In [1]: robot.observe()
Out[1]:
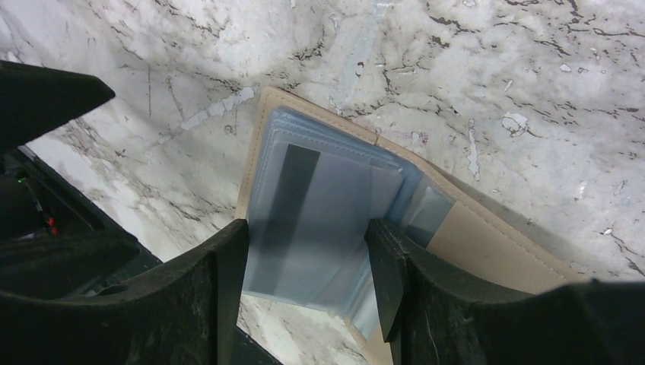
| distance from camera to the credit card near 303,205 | 14 centimetres |
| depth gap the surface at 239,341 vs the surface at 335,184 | 12 centimetres |
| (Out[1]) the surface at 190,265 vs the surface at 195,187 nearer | the surface at 190,265 |
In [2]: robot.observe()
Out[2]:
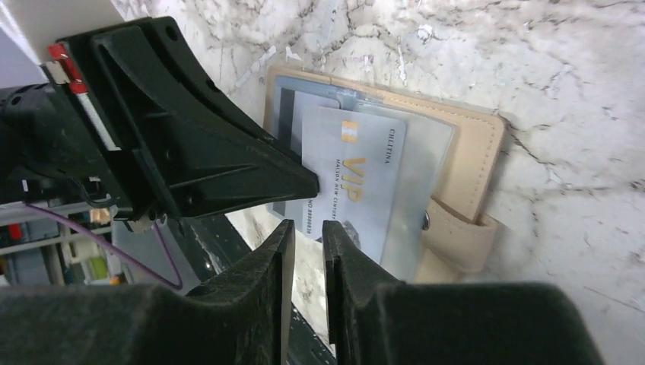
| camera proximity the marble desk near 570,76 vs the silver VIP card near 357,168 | the marble desk |
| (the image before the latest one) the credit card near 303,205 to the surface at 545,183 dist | 9 centimetres |
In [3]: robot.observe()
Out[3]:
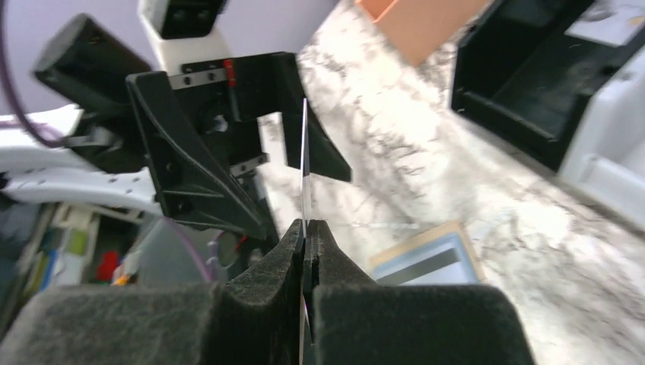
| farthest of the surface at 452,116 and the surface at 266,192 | the surface at 266,192 |
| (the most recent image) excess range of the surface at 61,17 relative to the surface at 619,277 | 32 centimetres |
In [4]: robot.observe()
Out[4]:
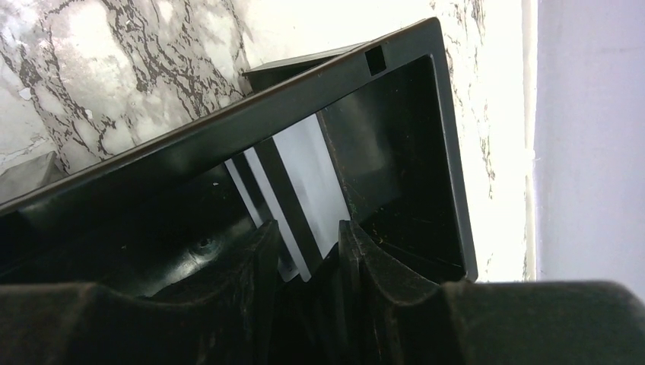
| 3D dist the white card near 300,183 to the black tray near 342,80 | 9 centimetres |
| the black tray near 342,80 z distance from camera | 9 centimetres |
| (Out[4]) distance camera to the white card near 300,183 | 17 centimetres |
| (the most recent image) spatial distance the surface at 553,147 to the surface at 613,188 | 7 centimetres |
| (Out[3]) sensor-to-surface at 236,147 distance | 28 centimetres |
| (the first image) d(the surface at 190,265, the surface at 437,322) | 6 centimetres |
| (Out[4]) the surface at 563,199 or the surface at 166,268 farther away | the surface at 563,199 |
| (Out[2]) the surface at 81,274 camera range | 207 centimetres |
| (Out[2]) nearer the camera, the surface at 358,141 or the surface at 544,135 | the surface at 544,135 |
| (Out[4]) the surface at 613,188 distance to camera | 34 centimetres |
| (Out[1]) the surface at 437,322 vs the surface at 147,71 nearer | the surface at 437,322 |
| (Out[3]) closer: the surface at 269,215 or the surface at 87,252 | the surface at 269,215 |
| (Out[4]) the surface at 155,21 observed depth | 13 centimetres |
